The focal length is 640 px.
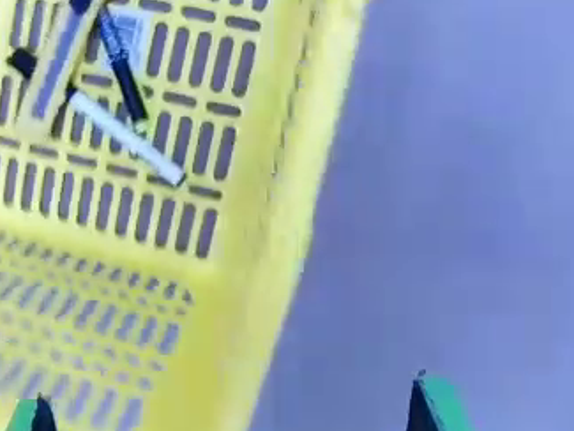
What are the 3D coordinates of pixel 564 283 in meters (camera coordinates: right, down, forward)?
(0.189, 0.046, 0.406)

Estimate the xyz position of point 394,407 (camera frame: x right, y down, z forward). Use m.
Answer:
(0.077, 0.133, 0.431)

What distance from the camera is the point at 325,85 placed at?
0.200 metres

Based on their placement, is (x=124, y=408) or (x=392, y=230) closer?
(x=124, y=408)

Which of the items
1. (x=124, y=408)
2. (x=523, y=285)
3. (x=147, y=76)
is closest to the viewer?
(x=124, y=408)

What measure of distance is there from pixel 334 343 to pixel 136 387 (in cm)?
16.7

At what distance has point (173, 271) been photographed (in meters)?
0.406

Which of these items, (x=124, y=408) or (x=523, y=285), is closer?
(x=124, y=408)

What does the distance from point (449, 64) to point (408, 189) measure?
0.268 ft

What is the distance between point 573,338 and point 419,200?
153 mm

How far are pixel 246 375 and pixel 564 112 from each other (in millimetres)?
276

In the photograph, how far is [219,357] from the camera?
303mm

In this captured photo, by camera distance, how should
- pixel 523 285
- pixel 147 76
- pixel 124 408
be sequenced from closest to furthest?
pixel 124 408 → pixel 147 76 → pixel 523 285

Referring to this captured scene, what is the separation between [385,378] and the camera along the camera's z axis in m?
0.426

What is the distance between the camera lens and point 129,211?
403 millimetres

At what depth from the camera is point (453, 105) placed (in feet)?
1.252

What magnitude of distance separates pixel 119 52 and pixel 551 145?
27.7cm

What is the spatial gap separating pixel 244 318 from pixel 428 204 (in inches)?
8.25

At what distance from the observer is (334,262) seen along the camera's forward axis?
0.409m

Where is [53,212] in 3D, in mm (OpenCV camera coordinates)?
(-154, -2, 404)

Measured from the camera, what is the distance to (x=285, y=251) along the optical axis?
0.695 ft

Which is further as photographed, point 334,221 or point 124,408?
point 334,221

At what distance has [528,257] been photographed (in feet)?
1.320
